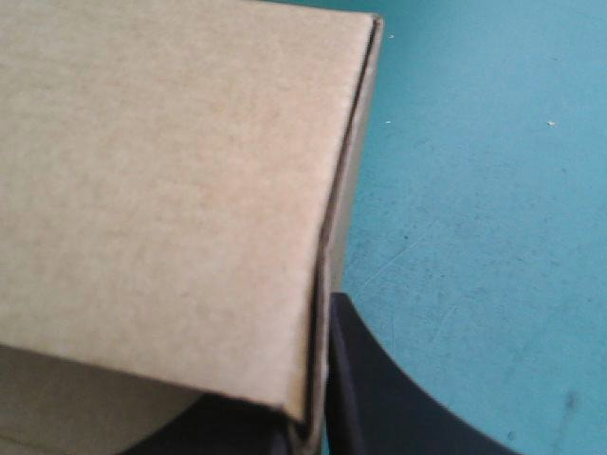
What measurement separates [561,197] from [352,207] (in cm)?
13.6

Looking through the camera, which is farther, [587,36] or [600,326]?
[587,36]

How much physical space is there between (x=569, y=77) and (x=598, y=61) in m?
0.03

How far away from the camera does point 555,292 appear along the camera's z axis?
0.27 m

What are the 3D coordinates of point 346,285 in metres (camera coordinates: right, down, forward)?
(0.026, 0.047, 0.276)

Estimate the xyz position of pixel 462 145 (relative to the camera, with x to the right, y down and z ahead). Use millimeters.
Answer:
(110, -41, 325)

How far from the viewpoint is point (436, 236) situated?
0.29 metres

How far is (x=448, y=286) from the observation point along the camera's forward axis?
0.28 meters

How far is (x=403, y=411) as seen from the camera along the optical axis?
70 millimetres

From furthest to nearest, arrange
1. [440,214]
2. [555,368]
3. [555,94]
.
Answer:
[555,94] > [440,214] > [555,368]

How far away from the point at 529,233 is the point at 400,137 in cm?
10.3

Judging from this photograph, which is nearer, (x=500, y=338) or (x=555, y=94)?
(x=500, y=338)

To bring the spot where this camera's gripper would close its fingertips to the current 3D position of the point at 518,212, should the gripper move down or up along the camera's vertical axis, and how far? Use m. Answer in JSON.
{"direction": "up", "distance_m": 0.027}

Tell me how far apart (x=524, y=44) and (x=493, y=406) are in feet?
0.91

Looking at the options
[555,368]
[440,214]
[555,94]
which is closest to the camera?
[555,368]

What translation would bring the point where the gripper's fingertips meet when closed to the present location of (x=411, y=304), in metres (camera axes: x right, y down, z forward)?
(0.061, 0.025, 0.148)

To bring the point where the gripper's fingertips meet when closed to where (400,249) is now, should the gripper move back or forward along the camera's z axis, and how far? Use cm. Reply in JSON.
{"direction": "forward", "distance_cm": 16.5}

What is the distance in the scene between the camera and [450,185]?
30.9 centimetres

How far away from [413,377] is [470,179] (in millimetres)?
135

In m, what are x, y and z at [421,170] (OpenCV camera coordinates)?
(0.080, -0.024, 0.315)

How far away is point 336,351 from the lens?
9.0cm

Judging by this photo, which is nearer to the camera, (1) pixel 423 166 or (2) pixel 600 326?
(2) pixel 600 326

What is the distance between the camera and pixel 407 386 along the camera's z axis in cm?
7.9

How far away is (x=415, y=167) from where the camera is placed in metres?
0.32

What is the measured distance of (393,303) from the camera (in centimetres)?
27.1

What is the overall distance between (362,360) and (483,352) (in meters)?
0.20

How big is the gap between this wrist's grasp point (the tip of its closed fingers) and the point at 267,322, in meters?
0.04
